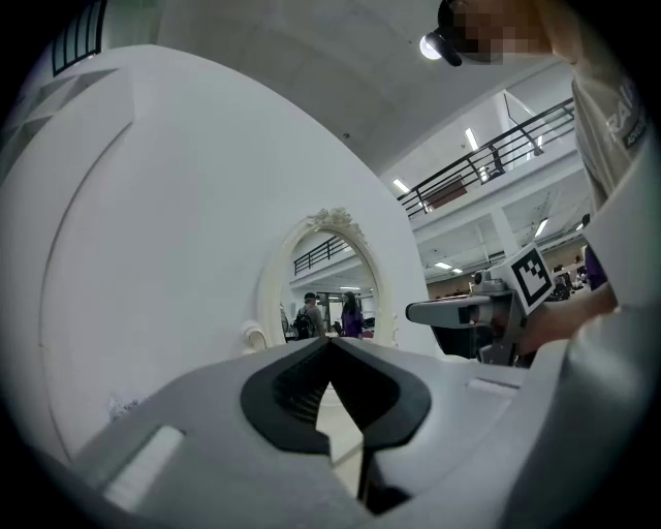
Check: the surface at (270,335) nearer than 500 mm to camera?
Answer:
yep
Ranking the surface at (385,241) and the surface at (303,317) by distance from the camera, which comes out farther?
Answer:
surface at (385,241)
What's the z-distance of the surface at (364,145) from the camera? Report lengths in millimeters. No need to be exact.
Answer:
3883
